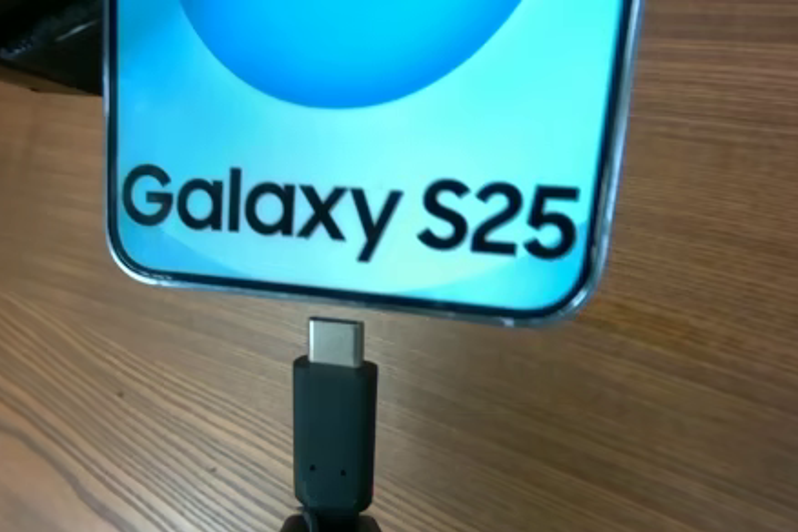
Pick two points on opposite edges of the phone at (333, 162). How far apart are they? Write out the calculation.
True span ~ 7.0 cm
Edges: (108, 162), (620, 162)
Span in the image = 620 - 108 = 512 px
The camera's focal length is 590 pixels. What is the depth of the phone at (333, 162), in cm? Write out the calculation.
Depth = focal length * true span / span in the image = 590 * 7.0 / 512 = 8.1 cm
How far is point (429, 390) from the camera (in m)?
0.340
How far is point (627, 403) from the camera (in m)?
0.293
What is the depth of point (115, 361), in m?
0.456
